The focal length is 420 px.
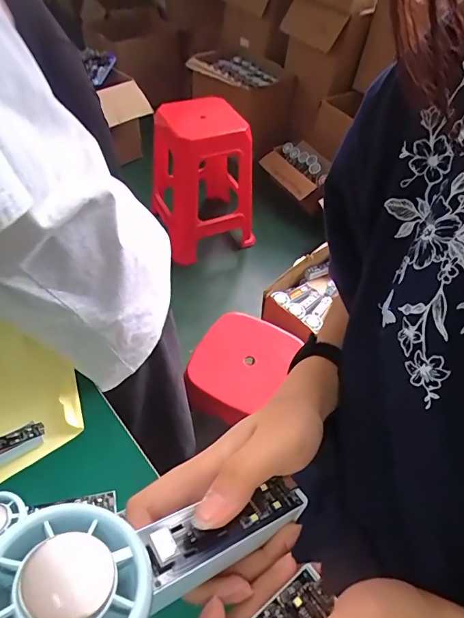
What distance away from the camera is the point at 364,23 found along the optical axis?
198.0cm

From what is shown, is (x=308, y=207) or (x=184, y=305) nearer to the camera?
(x=184, y=305)

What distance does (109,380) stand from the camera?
61.2cm

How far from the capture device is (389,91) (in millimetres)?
262

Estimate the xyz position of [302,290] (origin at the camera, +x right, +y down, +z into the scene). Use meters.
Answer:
(0.213, -0.057, 1.262)

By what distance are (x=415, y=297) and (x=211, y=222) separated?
1521mm

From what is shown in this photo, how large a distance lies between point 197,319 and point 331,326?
4.346ft

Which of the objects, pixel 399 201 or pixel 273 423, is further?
pixel 399 201

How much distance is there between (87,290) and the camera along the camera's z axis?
0.518 meters

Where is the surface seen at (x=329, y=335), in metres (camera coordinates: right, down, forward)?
(0.092, 0.025, 0.395)

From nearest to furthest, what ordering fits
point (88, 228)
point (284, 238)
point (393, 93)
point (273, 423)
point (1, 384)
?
point (273, 423) → point (393, 93) → point (88, 228) → point (1, 384) → point (284, 238)

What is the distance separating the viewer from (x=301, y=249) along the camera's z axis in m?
2.223

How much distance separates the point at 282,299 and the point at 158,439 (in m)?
0.559

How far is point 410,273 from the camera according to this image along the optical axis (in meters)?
0.248

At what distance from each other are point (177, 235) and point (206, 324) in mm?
413

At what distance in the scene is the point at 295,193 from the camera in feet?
6.930

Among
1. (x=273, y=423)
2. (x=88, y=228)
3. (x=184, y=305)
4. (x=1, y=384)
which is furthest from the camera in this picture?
(x=184, y=305)

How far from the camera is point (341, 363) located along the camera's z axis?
1.015 ft

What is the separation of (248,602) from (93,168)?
56.3 cm

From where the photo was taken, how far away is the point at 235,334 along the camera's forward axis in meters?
1.049

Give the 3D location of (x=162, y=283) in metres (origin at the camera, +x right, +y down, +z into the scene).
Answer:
(-0.108, -0.039, 0.645)

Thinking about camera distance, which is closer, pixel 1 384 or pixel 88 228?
pixel 88 228
